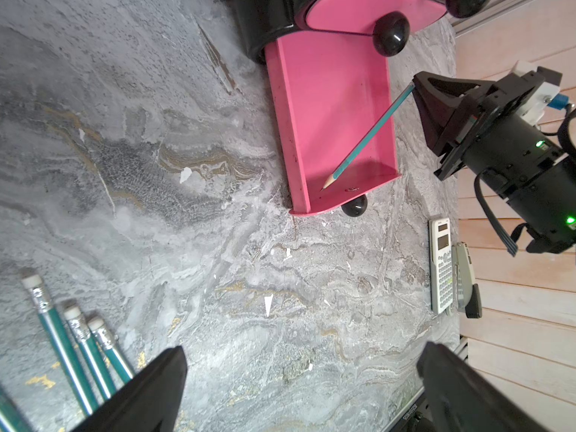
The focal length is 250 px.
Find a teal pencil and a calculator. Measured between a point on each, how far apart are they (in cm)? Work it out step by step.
Teal pencil: pixel (367, 136), depth ≈ 25.5 cm
Calculator: pixel (440, 265), depth ≈ 48.6 cm
Difference in the image plane ≈ 26.3 cm
Depth difference = 48.6 - 25.5 = 23.1 cm
Straight-line distance = sqrt(difference in the image plane^2 + depth difference^2) = sqrt(26.3^2 + 23.1^2) = 35.0 cm
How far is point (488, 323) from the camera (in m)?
0.602
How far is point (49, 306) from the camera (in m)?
0.138
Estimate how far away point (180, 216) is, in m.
0.188
